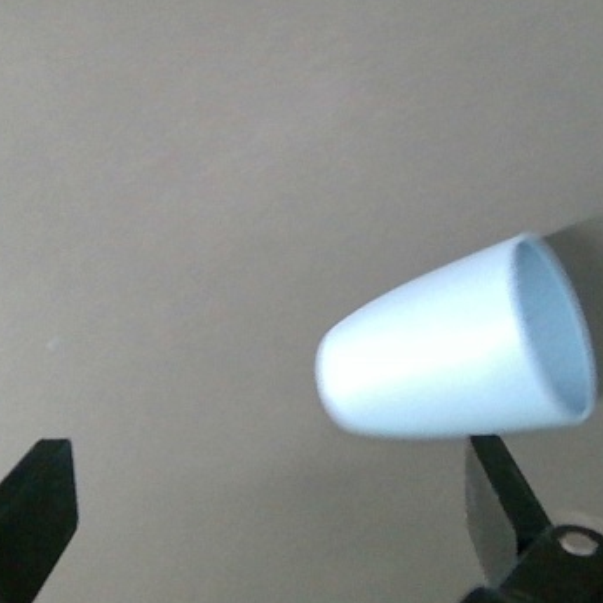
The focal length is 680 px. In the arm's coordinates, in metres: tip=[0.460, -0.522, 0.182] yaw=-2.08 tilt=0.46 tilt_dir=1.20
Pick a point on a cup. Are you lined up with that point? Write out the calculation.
Cup: pixel (474, 349)
Where the gripper would land: (423, 338)
Gap right in the picture ≈ 0.023 m
Gap up in the picture ≈ 0.000 m
Picture right, in the arm's axes = (cos(yaw), sin(yaw)) = (cos(-2.08), sin(-2.08)) = (-0.487, -0.873)
Picture up, in the arm's axes = (-sin(yaw), cos(yaw)) = (0.873, -0.487)
Move = gap right × picture right + gap up × picture up = 0.023 × (-0.487, -0.873) + 0.000 × (0.873, -0.487) = (-0.011, -0.020) m
New position = tip + move = (0.460, -0.522) + (-0.011, -0.020) = (0.449, -0.542) m
Distance to move = √((-0.011)² + (-0.020)²) = 0.023 m
Lined up (within 0.02 m)? 0.023 ≥ 0.02, so no
